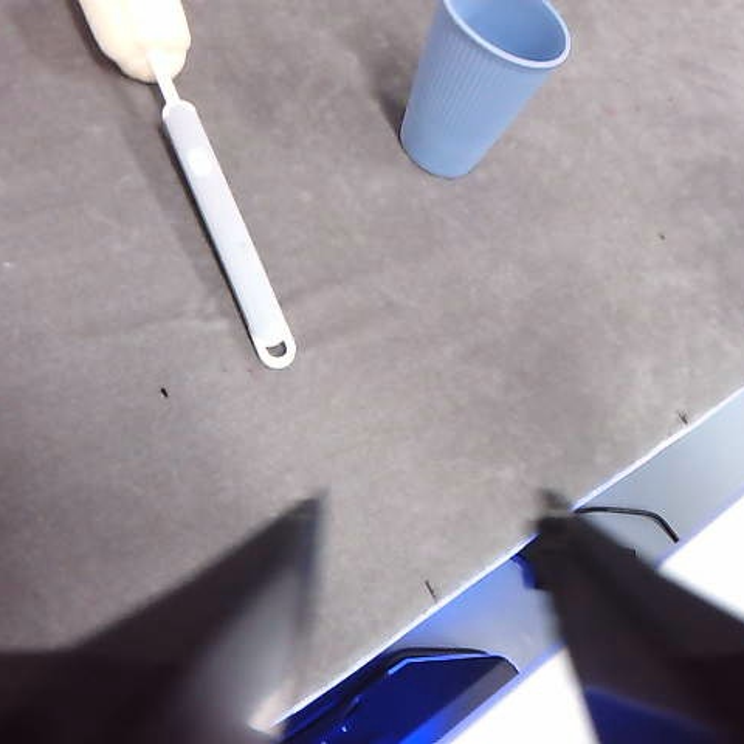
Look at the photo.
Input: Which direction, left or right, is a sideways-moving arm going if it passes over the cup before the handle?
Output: left
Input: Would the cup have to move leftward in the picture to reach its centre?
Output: yes
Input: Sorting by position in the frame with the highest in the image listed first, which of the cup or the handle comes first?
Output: the cup
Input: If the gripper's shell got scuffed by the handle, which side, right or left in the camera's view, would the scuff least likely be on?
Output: right
